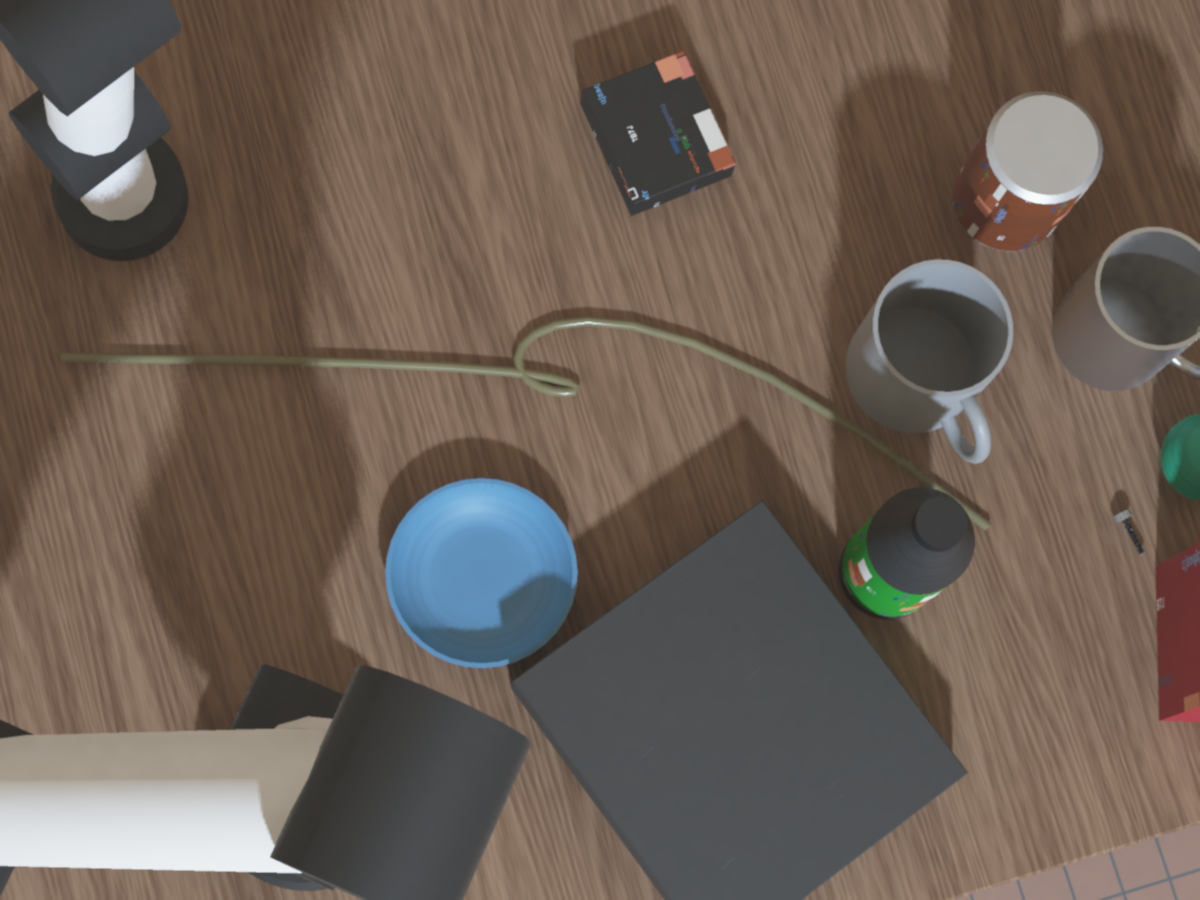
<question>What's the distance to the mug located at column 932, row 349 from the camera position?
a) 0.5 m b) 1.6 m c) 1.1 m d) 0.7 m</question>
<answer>b</answer>
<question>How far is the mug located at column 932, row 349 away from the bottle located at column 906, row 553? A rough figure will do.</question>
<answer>0.2 m</answer>
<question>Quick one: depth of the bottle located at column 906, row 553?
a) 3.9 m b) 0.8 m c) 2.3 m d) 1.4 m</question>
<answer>d</answer>
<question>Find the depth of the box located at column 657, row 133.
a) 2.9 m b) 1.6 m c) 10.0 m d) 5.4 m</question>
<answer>b</answer>
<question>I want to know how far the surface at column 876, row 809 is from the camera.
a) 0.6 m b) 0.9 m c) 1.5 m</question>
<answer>c</answer>
